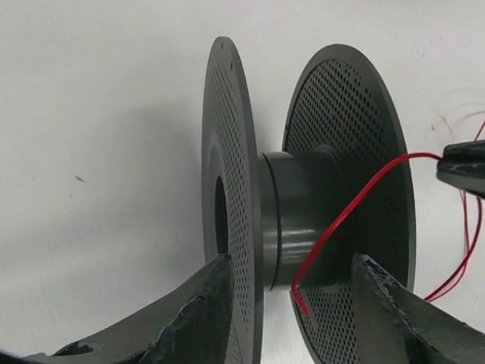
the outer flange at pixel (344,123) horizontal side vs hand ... right
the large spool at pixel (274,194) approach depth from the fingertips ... 6 centimetres
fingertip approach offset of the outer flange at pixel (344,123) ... 10 centimetres
